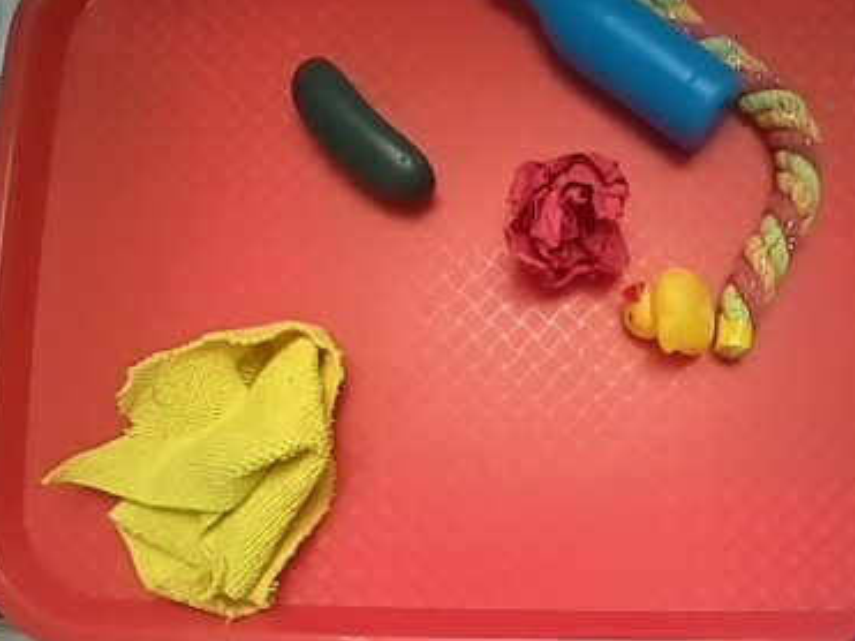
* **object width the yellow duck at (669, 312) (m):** 0.032
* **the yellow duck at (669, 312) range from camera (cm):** 27.1
